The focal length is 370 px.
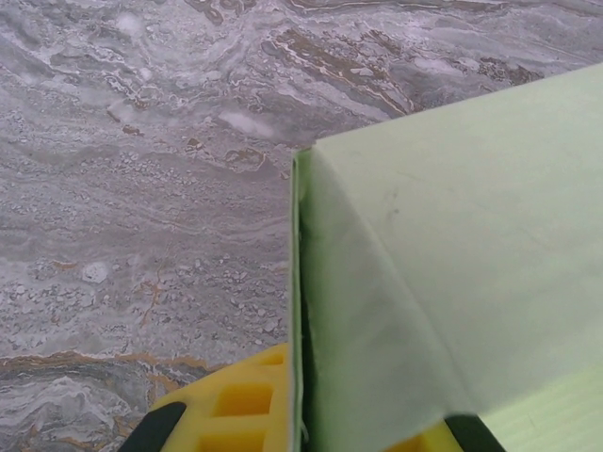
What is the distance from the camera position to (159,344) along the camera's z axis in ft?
0.515

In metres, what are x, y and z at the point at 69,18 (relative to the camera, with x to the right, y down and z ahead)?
(-0.151, -0.133, 0.233)

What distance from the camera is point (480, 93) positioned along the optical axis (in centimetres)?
27.2

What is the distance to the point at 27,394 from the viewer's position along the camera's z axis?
14.1 centimetres

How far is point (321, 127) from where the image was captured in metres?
0.229

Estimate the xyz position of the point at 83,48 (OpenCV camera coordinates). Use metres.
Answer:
(-0.137, -0.109, 0.224)

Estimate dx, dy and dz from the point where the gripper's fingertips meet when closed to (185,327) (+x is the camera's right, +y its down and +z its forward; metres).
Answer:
(-0.054, 0.009, 0.069)

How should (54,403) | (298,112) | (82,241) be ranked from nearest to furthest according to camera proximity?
(54,403)
(82,241)
(298,112)

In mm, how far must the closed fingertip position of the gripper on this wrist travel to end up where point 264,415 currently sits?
34

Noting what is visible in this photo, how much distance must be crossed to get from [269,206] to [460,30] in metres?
0.239

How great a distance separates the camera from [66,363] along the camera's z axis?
0.148 m

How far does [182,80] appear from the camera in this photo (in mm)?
227

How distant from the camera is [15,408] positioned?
13.8 cm

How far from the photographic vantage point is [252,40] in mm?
254

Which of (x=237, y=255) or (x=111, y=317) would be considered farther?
(x=237, y=255)

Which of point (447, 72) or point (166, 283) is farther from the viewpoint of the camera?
point (447, 72)

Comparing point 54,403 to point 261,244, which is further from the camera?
point 261,244

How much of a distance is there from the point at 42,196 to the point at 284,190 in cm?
11.9

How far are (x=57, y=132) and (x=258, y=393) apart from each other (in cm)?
19.3

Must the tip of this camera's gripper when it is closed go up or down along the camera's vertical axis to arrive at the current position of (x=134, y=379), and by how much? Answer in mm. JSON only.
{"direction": "down", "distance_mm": 27}

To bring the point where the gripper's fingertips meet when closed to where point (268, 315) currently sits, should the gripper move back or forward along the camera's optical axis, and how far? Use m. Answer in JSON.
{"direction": "forward", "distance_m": 0.078}

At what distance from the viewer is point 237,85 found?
0.233 metres

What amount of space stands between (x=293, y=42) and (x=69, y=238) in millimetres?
192

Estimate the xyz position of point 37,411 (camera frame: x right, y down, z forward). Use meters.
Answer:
(-0.102, 0.070, 0.139)

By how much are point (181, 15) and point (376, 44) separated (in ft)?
0.464

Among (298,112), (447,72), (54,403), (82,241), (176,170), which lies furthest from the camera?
(447,72)

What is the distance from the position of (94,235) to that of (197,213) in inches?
1.90
